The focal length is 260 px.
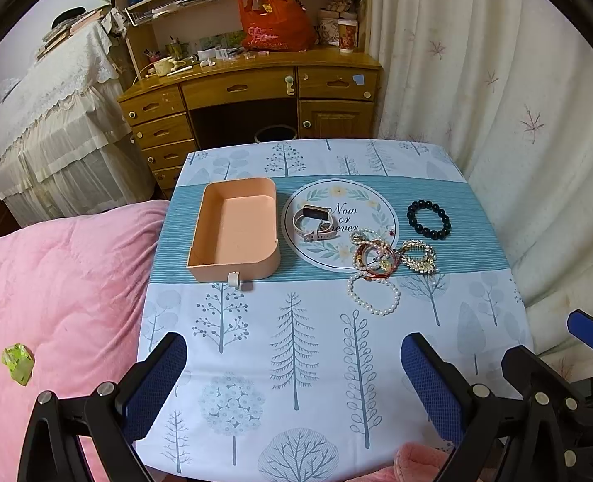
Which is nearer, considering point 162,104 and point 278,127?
point 162,104

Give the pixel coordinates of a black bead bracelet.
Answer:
(429,220)

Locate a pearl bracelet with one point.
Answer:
(373,293)

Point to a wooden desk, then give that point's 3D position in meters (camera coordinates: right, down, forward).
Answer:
(250, 93), at (-0.188, -0.628, 0.940)

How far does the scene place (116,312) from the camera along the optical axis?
0.48 m

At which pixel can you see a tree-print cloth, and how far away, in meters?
(292, 355), 0.308 meters

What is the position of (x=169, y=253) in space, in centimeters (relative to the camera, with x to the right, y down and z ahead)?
(-22.1, 1.9, 40.8)

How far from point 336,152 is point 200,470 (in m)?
0.63

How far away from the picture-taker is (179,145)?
1.12 m

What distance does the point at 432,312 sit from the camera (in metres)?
0.33

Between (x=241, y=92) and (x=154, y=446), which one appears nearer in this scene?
(x=154, y=446)

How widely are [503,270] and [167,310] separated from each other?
0.59 metres

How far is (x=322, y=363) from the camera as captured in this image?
30.1cm

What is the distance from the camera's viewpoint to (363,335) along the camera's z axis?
12.56 inches

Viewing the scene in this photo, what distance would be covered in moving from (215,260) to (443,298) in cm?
36.8

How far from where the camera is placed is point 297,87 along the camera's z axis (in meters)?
0.93

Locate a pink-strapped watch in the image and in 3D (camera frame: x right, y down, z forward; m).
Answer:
(313, 225), at (0.029, -0.027, 0.429)

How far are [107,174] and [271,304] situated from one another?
1291 millimetres

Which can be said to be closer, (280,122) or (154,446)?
(154,446)

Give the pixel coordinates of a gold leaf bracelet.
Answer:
(419,257)

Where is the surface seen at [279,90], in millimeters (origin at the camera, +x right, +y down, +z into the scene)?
(-66, -633, 937)

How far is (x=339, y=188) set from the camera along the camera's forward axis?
0.48 m

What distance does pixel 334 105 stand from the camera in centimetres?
99.3
